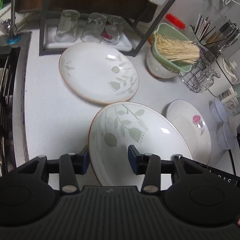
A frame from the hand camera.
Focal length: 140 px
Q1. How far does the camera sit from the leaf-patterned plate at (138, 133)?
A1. The image puts the leaf-patterned plate at (138, 133) at a depth of 0.217 metres.

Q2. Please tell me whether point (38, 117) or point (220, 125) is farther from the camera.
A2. Of the pair point (38, 117) and point (220, 125), the one farther out is point (220, 125).

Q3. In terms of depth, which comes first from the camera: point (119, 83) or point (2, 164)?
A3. Of point (119, 83) and point (2, 164), nearest the camera position is point (2, 164).

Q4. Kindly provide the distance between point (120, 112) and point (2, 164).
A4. distance from point (120, 112) to point (2, 164) is roughly 0.240 metres

